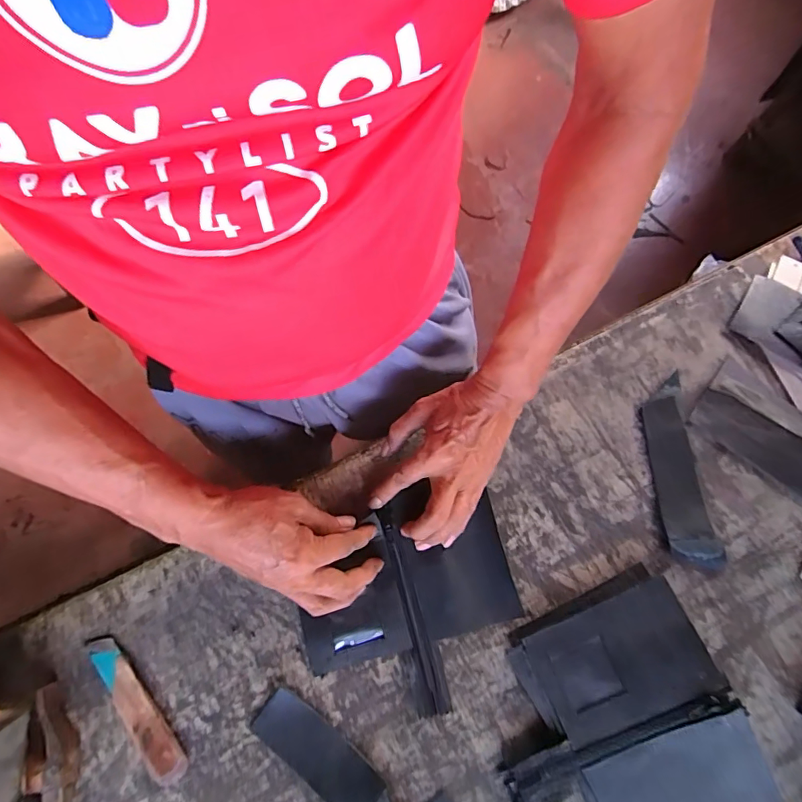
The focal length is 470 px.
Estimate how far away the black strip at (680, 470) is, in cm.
44.0
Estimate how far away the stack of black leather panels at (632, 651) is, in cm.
39.4
